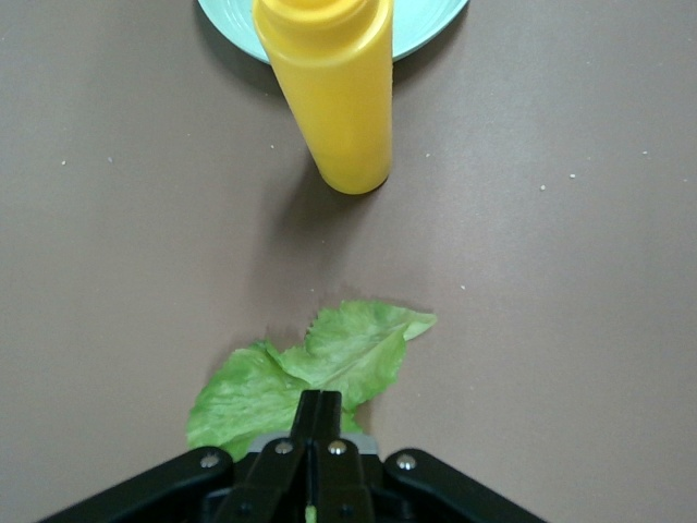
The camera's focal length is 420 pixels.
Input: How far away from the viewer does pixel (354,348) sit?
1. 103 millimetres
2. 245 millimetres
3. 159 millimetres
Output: 2
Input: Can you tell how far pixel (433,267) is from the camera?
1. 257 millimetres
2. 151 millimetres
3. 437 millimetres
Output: 1
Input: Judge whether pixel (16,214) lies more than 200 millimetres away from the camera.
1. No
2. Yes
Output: 2
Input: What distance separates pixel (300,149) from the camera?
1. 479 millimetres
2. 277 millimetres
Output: 2
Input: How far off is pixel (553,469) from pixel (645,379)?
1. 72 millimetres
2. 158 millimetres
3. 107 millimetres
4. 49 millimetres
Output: 1
